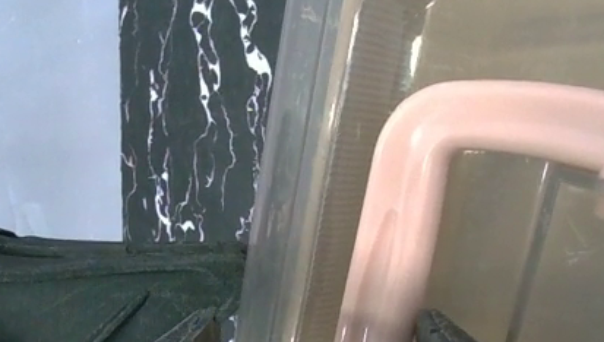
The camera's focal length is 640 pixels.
camera depth of the spot at pixel (192, 29): 525 millimeters.
distant one of the spot at pixel (110, 271), the spot at pixel (120, 85): The spot at pixel (120, 85).
the spot at pixel (187, 57) range from camera: 529 millimeters.
